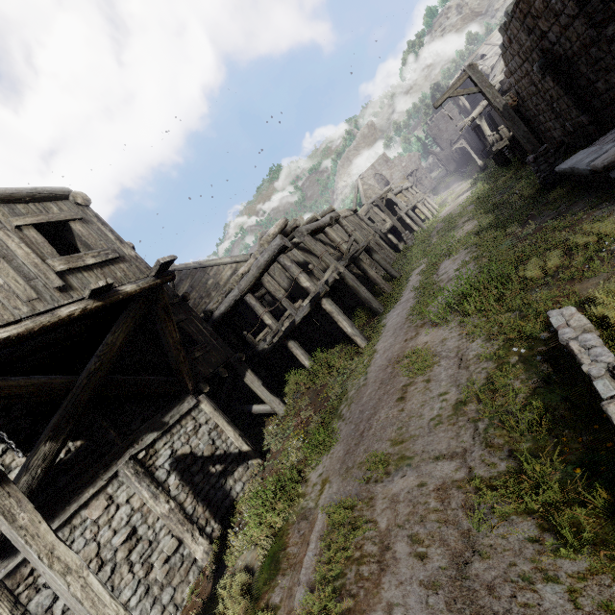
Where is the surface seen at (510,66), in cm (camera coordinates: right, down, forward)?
(836, -990, 1265)

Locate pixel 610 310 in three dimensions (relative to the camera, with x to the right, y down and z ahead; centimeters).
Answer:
(396, 4, 402)

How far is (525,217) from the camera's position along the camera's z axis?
9.28m

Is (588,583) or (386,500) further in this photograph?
(386,500)

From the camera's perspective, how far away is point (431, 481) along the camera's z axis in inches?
150

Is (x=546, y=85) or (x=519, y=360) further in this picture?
(x=546, y=85)

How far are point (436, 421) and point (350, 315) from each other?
34.7 feet

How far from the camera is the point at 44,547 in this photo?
3.79 m

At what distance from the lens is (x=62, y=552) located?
388cm

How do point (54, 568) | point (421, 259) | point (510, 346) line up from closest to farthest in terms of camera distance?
point (54, 568) < point (510, 346) < point (421, 259)

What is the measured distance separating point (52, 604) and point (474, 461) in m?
7.01

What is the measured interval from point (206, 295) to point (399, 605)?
50.0ft

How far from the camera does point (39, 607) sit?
4.94 m

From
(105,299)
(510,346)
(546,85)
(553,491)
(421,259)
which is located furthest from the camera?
(421,259)

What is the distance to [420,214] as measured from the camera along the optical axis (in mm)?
45219

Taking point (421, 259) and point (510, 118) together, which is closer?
point (510, 118)

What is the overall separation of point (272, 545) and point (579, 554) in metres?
4.60

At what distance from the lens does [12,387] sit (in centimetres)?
515

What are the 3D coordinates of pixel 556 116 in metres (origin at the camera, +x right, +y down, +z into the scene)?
(9.94, -7.60, 12.26)

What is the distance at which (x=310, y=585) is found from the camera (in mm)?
3902

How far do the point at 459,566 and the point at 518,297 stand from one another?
183 inches

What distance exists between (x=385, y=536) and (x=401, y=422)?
1873mm

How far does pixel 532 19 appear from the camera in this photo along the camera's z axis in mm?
9391
